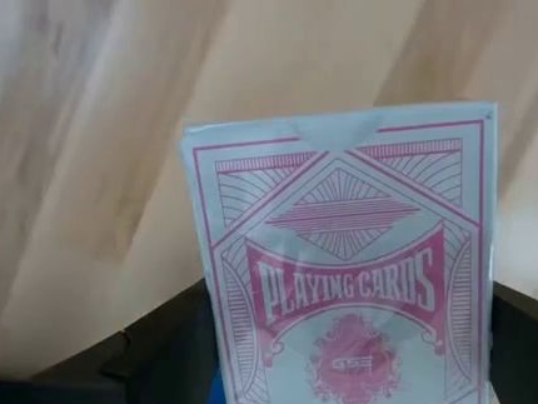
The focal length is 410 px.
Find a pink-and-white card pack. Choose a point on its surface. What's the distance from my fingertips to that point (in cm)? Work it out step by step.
Where the fingertips would meet: at (353, 300), depth ~ 11.0 cm
Pink-and-white card pack: at (350, 275), depth ~ 9.3 cm
Forward = object depth - fingertip depth = 9.3 - 11.0 = -1.7 cm
Right of the fingertips ~ -0.2 cm
Down from the fingertips ~ -0.8 cm
Straight-line distance = sqrt(forward**2 + right**2 + down**2) = sqrt((-1.7)**2 + (-0.2)**2 + (-0.8)**2) = 1.9 cm
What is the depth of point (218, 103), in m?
0.203
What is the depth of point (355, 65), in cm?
21.5
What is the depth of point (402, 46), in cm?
21.8
